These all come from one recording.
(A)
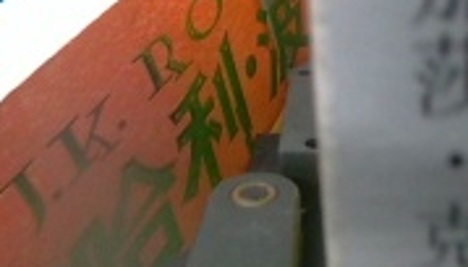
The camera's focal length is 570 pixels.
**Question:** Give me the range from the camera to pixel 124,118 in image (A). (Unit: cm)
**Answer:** 9.5 cm from the camera.

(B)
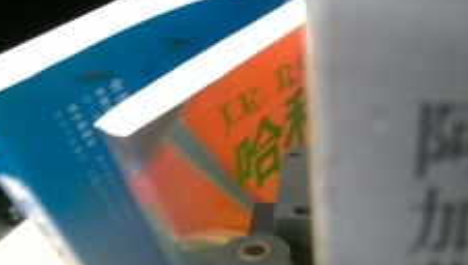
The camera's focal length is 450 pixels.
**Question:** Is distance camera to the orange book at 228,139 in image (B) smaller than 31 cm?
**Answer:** Yes

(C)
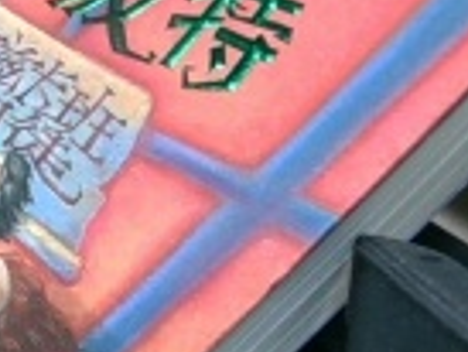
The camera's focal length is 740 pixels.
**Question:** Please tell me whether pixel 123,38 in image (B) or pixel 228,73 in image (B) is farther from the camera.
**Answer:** It's pixel 123,38 in image (B).

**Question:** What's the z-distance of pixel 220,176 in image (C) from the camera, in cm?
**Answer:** Estimated at 9.7 cm.

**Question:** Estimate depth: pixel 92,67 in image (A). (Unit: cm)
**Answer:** Roughly 8.7 cm.

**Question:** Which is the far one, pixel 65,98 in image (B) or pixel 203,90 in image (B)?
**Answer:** It's pixel 65,98 in image (B).

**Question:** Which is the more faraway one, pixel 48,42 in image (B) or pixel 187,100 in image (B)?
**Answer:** That would be pixel 48,42 in image (B).

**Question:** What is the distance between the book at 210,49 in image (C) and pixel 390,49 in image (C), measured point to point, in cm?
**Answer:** Approximately 2.5 cm.

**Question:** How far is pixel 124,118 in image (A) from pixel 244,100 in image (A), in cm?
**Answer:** Close to 2.6 cm.

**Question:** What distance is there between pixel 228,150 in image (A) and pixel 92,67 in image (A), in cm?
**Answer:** Estimated: 3.1 cm.

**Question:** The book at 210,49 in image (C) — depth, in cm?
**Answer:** That's 11.1 cm.

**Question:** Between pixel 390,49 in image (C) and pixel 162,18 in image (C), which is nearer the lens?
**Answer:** Pixel 390,49 in image (C) is the nearer one.

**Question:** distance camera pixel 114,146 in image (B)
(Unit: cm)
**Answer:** Depth: 13.0 cm.

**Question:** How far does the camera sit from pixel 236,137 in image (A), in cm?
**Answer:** Roughly 11.0 cm.

